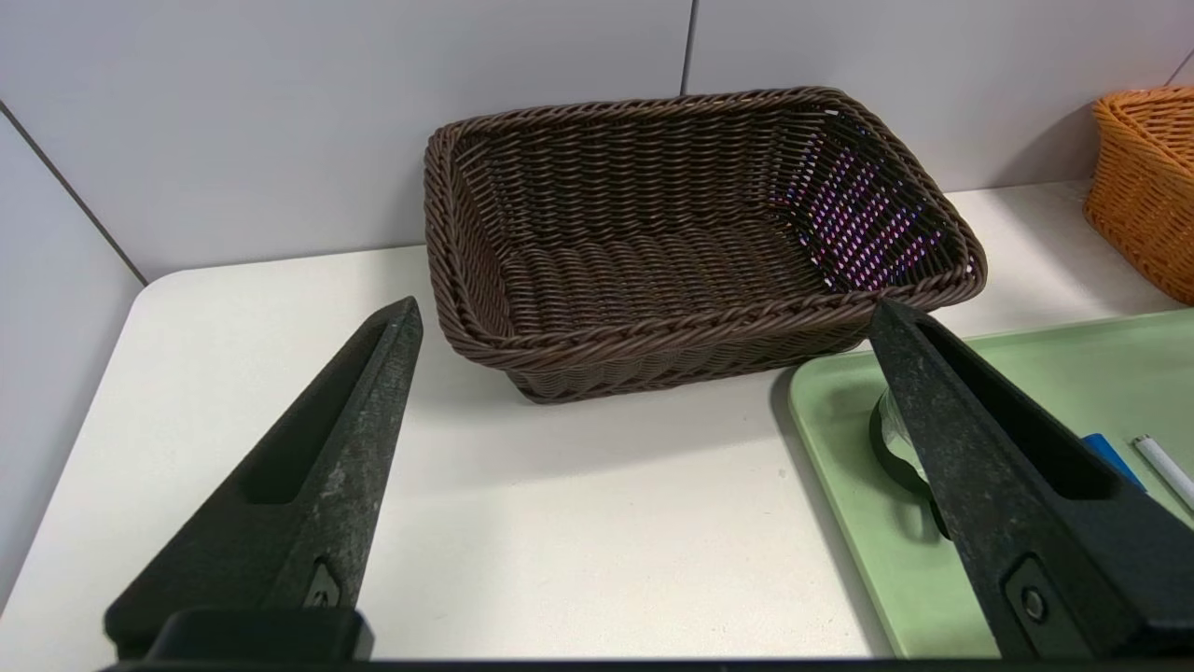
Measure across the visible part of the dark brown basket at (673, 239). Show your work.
True span ≈ 29.7 cm
Edges: (431, 270), (948, 202)
Span in pixels = √((948 − 431)² + (270 − 202)²) = 521 px
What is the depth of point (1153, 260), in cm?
45.0
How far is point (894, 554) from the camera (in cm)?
31.8
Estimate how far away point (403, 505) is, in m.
0.334
